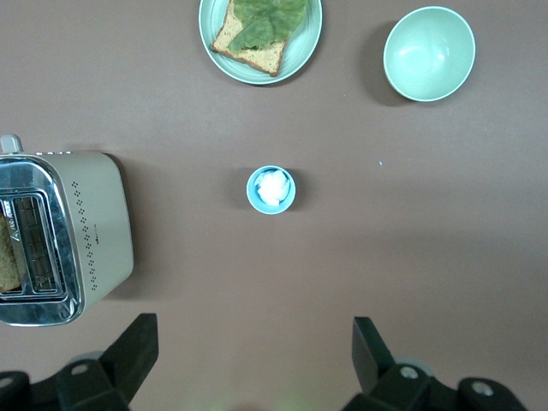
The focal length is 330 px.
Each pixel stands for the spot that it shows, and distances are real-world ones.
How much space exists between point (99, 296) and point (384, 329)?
1.701 ft

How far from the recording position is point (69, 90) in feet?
1.942

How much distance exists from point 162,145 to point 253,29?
25.2 cm

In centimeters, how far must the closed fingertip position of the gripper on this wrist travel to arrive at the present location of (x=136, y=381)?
5.7

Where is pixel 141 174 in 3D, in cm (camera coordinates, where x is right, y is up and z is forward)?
(-25.1, 6.5, 61.4)

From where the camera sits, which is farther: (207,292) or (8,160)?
(207,292)

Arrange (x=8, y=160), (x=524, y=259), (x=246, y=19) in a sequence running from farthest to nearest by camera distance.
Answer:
(x=524, y=259)
(x=246, y=19)
(x=8, y=160)

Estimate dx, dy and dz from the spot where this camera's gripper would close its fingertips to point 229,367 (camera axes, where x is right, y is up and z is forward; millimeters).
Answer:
(-88, -266, 519)

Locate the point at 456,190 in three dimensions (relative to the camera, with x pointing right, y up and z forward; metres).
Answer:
(0.318, 0.033, 0.583)

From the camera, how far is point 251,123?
0.585 meters

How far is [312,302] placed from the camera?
0.642 meters

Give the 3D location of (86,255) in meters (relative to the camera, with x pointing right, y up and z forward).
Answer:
(-0.284, -0.069, 0.494)

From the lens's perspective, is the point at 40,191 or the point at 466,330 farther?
the point at 466,330

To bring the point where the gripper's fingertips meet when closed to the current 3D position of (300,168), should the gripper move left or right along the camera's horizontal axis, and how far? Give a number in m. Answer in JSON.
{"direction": "right", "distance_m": 0.054}

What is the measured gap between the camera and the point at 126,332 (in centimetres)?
13.1

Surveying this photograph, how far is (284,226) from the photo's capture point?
2.026 ft

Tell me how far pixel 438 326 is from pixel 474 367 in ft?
0.381

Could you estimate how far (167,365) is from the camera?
69.1cm

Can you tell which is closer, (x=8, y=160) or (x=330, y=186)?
(x=8, y=160)

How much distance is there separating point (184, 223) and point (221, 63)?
0.292 metres

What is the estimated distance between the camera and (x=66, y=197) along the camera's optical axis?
0.461m

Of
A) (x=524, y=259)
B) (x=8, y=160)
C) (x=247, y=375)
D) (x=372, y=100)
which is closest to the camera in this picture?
(x=8, y=160)

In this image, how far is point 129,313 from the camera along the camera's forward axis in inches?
26.48

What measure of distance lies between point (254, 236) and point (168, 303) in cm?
22.7

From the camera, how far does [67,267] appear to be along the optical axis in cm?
47.6

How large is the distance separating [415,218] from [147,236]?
50.2 cm

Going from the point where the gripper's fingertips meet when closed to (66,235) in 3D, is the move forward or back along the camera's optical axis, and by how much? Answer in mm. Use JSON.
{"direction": "forward", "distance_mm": 299}
